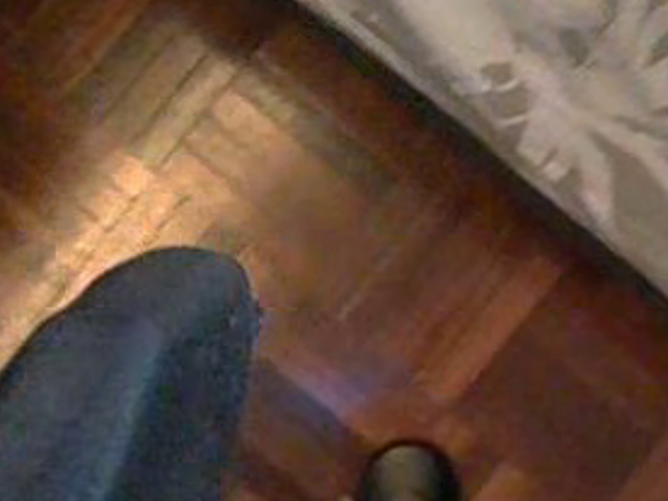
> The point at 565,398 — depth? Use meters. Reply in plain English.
Maybe 0.654 m.
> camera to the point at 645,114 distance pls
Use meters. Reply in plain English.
Around 0.329 m.
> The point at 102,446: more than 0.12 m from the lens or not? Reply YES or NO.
NO.
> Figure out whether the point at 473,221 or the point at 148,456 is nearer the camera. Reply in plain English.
Closer: the point at 148,456
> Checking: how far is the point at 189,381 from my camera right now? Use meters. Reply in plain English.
About 0.081 m.
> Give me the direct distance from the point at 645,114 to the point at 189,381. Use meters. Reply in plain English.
About 0.281 m apart.
